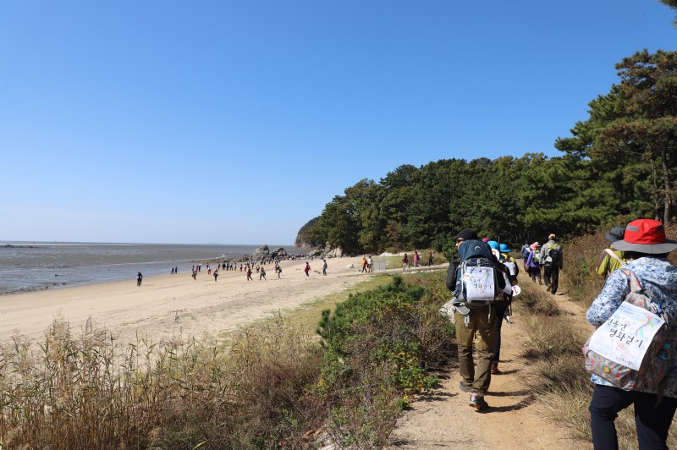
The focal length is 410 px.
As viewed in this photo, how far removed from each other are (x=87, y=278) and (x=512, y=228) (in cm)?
4360

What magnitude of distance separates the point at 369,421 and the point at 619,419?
2208 millimetres

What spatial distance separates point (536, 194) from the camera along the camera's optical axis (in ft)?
111

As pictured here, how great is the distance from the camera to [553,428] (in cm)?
361

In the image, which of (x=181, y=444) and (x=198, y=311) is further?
(x=198, y=311)

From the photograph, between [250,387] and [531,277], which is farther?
[531,277]

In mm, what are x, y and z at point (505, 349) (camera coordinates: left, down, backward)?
(-2622, 1958, -6383)

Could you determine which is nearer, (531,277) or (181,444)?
(181,444)

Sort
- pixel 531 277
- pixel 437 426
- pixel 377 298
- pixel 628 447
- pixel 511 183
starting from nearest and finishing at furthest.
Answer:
pixel 628 447 < pixel 437 426 < pixel 377 298 < pixel 531 277 < pixel 511 183

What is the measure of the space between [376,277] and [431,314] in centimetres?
2081

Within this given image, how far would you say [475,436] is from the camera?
11.6 ft

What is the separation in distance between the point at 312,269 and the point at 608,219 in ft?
99.6

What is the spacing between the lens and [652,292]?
231 cm

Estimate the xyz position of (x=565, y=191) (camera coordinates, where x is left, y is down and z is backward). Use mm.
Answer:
(-17904, -2634, -32062)

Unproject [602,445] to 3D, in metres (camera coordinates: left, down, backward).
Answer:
(-1.60, 1.34, -2.48)

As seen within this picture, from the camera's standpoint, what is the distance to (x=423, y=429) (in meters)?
3.67

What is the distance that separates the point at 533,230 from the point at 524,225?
123 inches

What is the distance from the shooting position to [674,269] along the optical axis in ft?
7.77

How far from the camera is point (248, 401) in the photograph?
4.59m

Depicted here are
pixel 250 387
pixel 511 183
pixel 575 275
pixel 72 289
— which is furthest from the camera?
pixel 511 183

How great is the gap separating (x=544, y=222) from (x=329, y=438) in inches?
1382

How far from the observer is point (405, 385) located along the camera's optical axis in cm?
450

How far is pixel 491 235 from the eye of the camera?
3997cm
